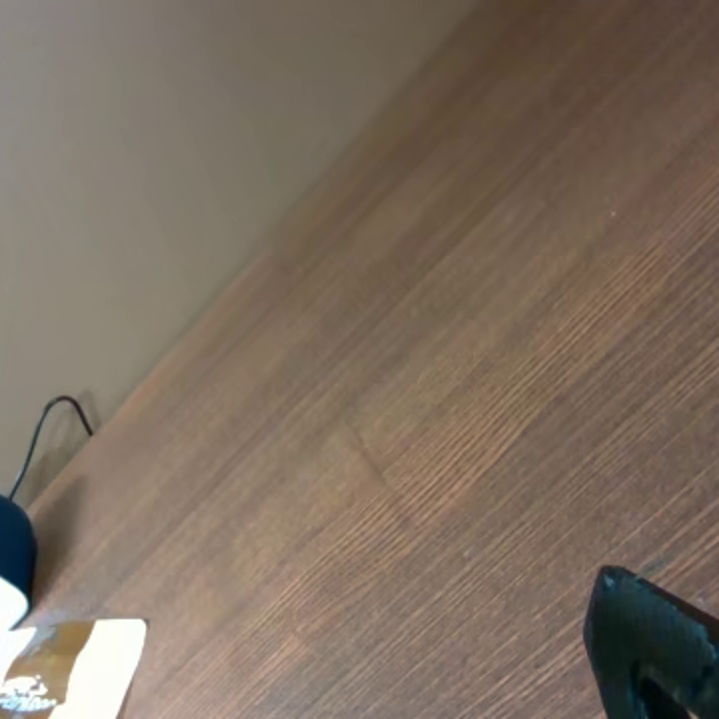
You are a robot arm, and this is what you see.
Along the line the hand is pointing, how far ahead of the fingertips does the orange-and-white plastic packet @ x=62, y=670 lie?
8.8 in
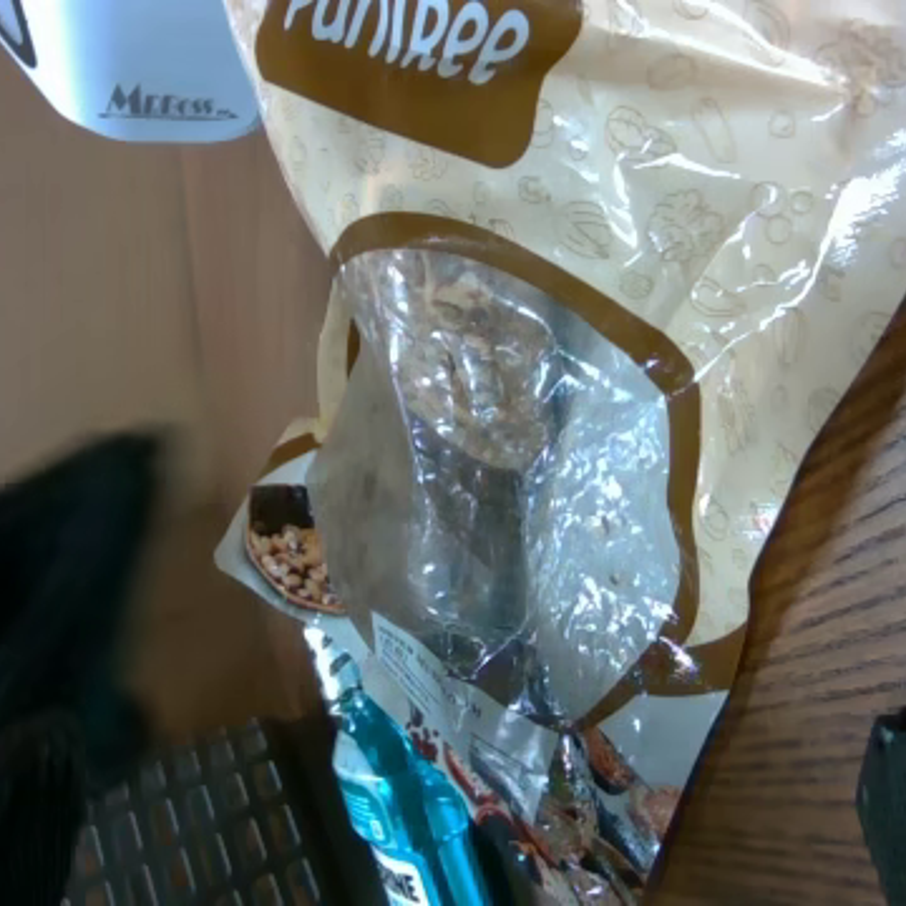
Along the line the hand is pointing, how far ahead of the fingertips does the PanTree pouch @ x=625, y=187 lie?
1.0 in
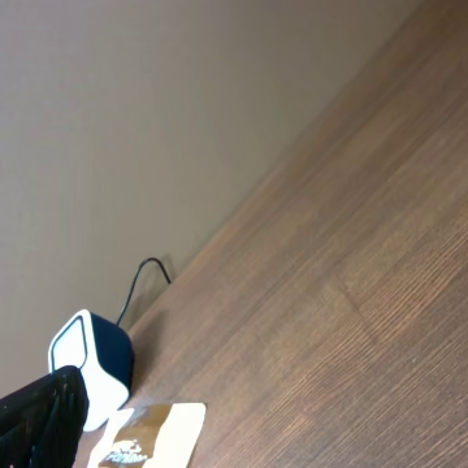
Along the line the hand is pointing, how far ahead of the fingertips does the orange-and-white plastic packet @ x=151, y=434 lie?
8.8 in
